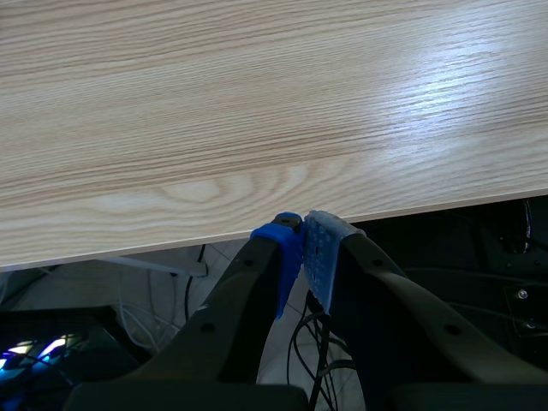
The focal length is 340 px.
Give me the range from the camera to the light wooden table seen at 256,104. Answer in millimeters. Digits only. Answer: 208
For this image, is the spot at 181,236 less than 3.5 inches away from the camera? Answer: no
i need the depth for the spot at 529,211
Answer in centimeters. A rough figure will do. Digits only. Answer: 37
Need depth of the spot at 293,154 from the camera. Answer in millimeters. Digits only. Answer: 198
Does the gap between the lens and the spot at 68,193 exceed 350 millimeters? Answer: no
